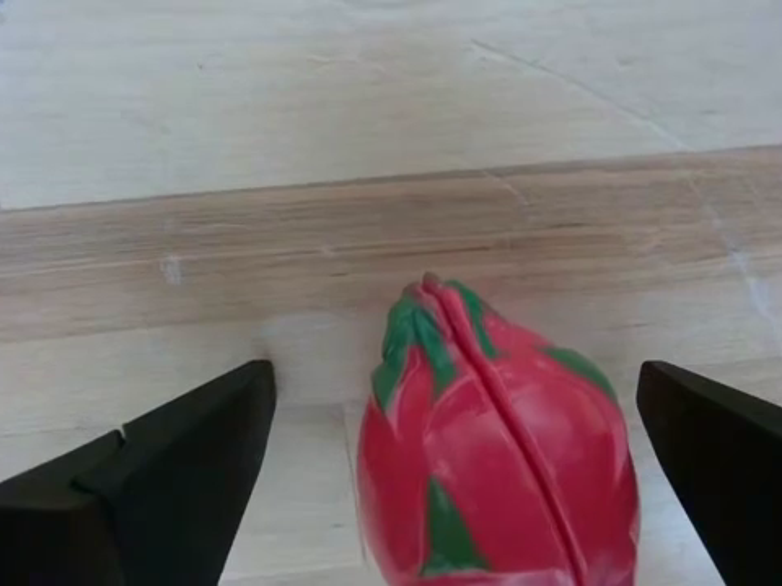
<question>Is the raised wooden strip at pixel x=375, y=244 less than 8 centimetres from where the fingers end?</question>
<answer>yes</answer>
